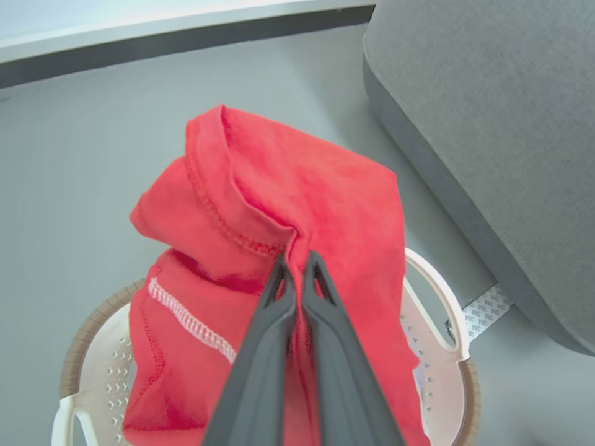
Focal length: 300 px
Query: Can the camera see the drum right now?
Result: No.
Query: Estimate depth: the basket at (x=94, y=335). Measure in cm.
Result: 22.8 cm.
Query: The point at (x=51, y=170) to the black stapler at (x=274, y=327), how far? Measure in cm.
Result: There isn't a black stapler in this view.
